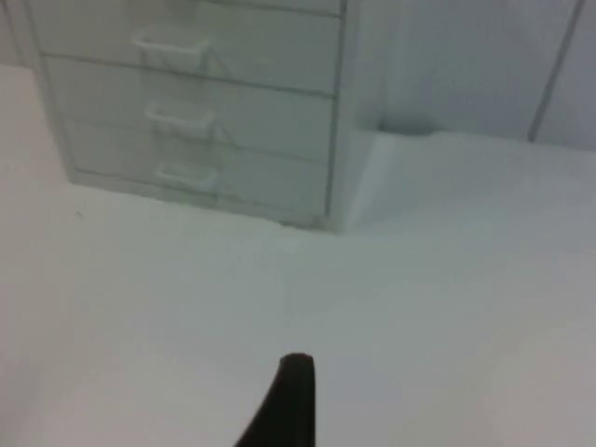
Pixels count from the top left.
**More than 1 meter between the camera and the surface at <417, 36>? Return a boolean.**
false

